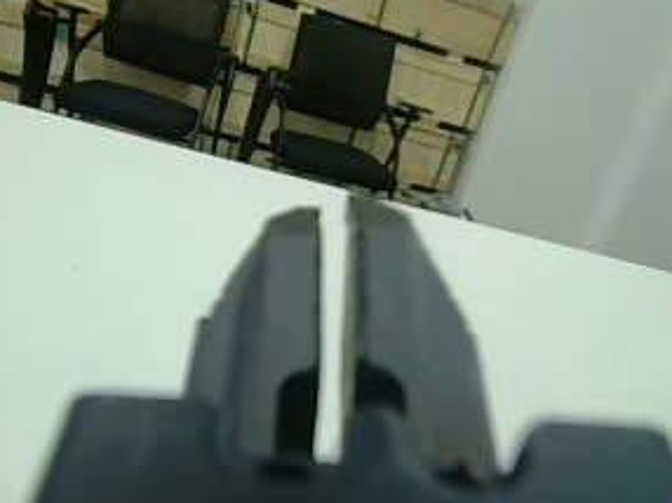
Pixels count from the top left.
closer to viewer the spot at <628, 142> vs the spot at <5, 179>	The spot at <5, 179>.
depth at the spot at <50, 311>	0.33 meters.
true distance the spot at <168, 5> to the spot at <316, 15>	0.59 meters.
the spot at <125, 15> observed depth	2.77 meters.
the spot at <550, 15> camera range	2.79 meters.
